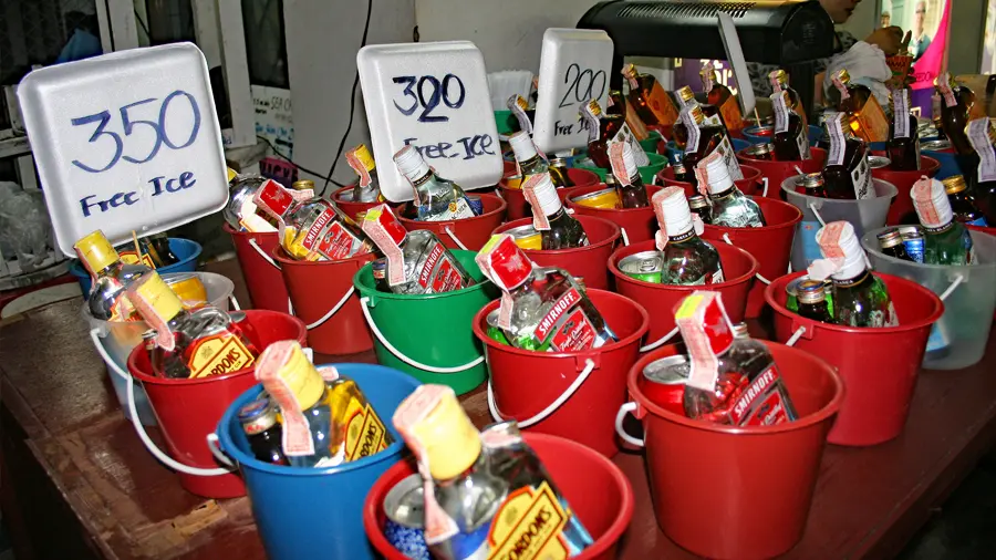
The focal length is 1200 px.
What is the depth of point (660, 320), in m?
1.284
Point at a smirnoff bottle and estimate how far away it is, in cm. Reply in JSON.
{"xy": [728, 369], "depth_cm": 103.8}
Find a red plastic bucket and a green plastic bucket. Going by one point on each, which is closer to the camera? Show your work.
Red plastic bucket: at (206, 403), depth ≈ 115.4 cm
Green plastic bucket: at (429, 329), depth ≈ 129.4 cm
Comparison: 115.4 < 129.4
Closer to the camera: red plastic bucket
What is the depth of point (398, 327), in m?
1.301
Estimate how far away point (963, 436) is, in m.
1.231
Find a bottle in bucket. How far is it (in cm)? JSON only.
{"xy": [540, 302], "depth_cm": 118.2}
